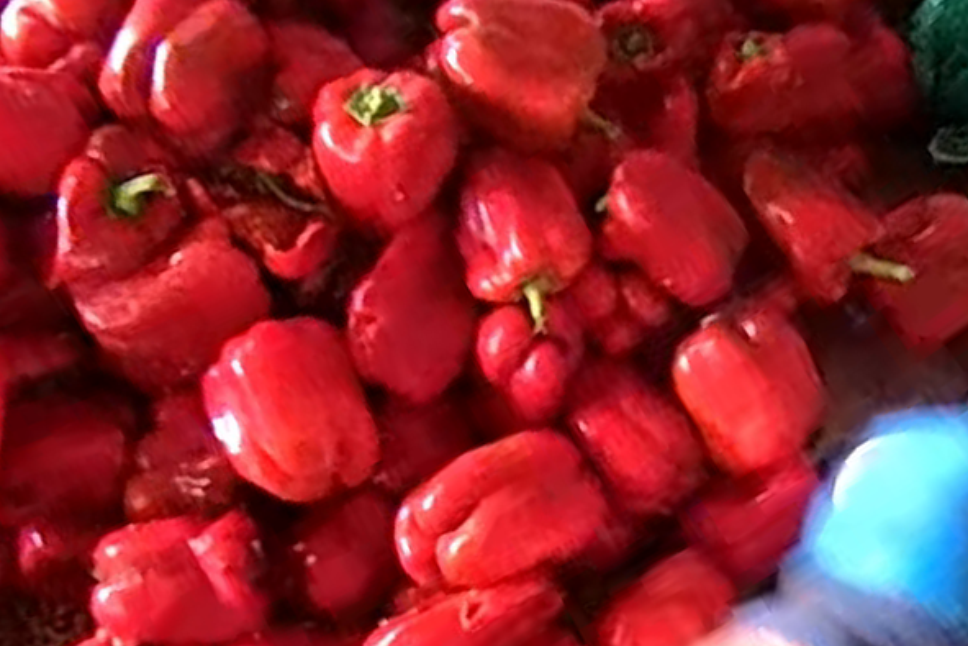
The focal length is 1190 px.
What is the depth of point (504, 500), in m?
0.743
